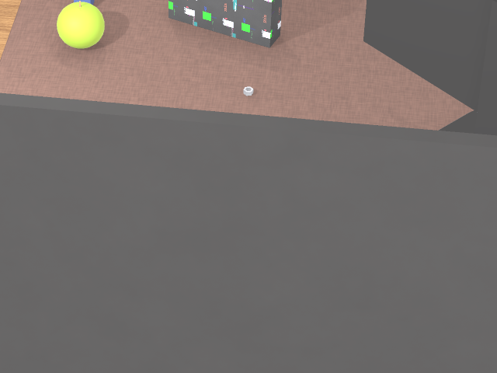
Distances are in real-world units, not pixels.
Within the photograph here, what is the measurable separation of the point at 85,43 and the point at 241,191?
865 millimetres

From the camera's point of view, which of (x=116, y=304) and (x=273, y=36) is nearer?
(x=116, y=304)

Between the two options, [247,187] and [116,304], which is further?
[116,304]

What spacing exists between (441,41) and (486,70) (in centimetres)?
10.8

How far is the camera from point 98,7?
2806 mm

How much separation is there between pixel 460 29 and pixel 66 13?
0.597 metres

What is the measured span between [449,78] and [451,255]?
647mm

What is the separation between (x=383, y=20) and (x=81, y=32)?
44.6cm

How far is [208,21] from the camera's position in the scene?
2758 millimetres

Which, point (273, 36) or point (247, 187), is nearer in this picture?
point (247, 187)

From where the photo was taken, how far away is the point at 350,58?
272.2cm

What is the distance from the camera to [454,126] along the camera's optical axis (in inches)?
101.78

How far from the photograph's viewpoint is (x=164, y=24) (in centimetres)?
277.6

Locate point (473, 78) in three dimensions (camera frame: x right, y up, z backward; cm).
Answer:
(30.4, 14.7, -248.0)

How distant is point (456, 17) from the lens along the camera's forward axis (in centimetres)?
245.5

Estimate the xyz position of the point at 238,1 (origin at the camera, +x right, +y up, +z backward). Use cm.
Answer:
(-1.4, 27.4, -270.9)

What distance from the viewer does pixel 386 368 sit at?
2.027 meters

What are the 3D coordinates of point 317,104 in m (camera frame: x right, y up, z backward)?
(0.099, 0.118, -2.632)

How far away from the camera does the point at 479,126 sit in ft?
8.107

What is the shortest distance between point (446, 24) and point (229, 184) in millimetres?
693

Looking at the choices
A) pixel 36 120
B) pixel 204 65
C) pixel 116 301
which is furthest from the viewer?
pixel 204 65

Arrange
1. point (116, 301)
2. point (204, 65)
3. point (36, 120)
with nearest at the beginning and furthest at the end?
point (36, 120)
point (116, 301)
point (204, 65)

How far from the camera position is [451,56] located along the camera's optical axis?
2495 millimetres
